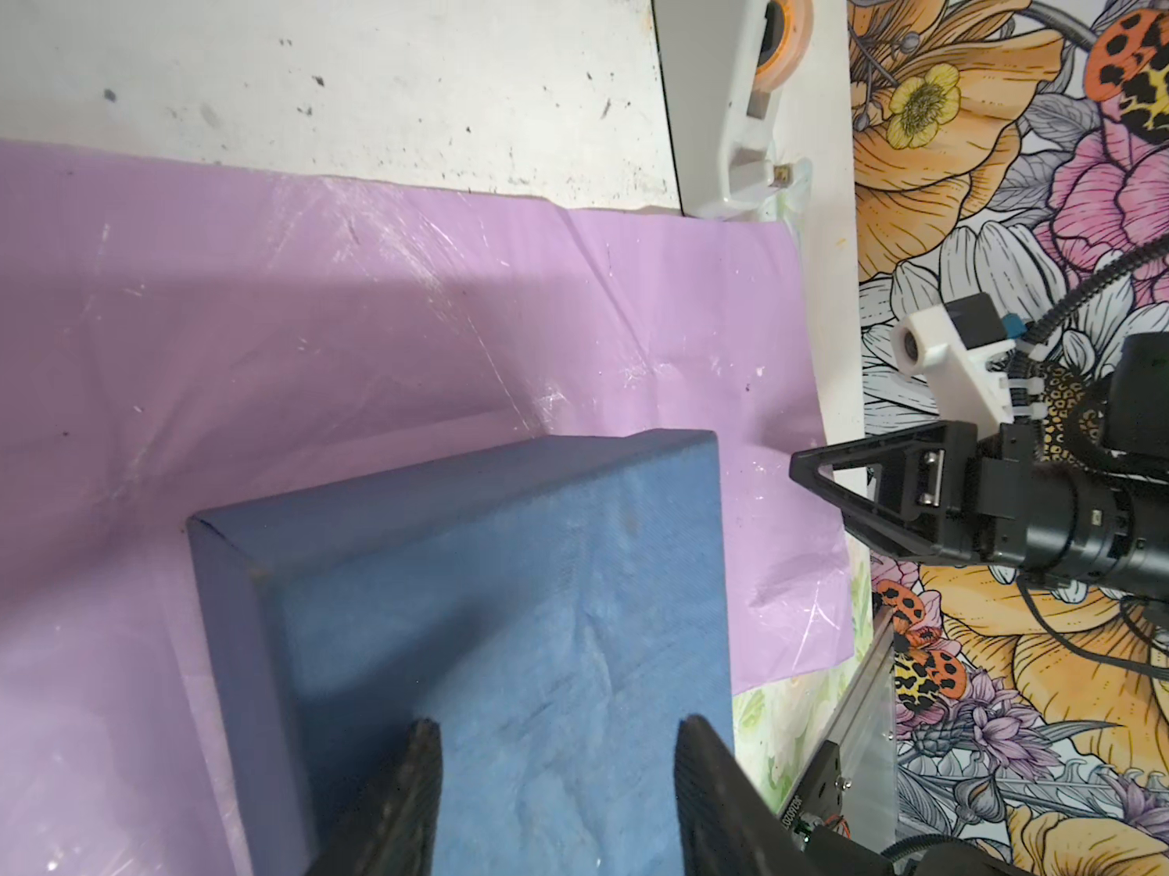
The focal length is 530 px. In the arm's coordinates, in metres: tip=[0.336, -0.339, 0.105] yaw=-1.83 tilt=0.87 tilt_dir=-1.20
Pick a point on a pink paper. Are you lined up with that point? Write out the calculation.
Pink paper: pixel (128, 343)
Where the gripper would land if it went straight down: (490, 717)
Gap right in the picture ≈ -0.051 m
Gap up in the picture ≈ 0.074 m
Picture right, in the arm's axes = (cos(yaw), sin(yaw)) = (cos(-1.83), sin(-1.83)) = (-0.256, -0.967)
Picture up, in the arm's axes = (-sin(yaw), cos(yaw)) = (0.967, -0.256)
Move = gap right × picture right + gap up × picture up = -0.051 × (-0.256, -0.967) + 0.074 × (0.967, -0.256) = (0.085, 0.030) m
Goal = tip + move = (0.336, -0.339) + (0.085, 0.030) = (0.421, -0.309) m
Length of the move = √(0.085² + 0.030²) = 0.090 m
Lined up (within 0.02 m)? 0.090 ≥ 0.02, so no
